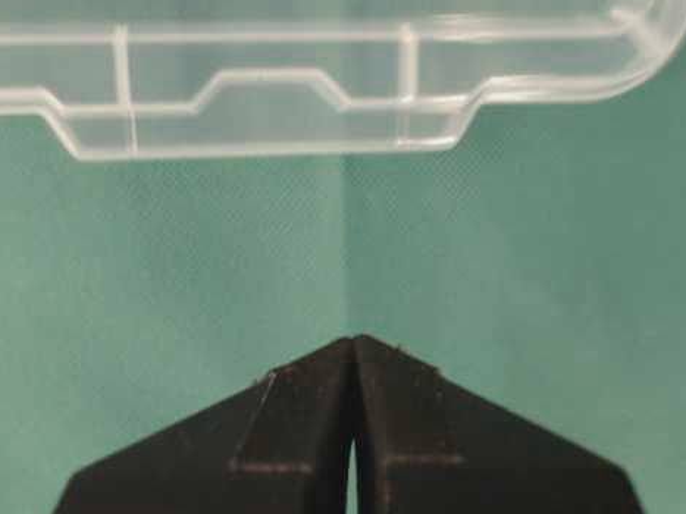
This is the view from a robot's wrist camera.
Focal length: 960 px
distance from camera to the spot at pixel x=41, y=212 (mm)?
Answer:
232 millimetres
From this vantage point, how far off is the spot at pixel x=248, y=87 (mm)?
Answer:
229 millimetres
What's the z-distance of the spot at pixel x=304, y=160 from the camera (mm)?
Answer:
235 millimetres
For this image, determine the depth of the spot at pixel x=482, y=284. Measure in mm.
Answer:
248 millimetres
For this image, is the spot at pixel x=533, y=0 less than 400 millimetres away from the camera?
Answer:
yes
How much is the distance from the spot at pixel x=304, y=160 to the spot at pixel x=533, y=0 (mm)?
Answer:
67 millimetres
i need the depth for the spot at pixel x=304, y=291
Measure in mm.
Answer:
243 millimetres
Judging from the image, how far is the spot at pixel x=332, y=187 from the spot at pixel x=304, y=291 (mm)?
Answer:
28 millimetres
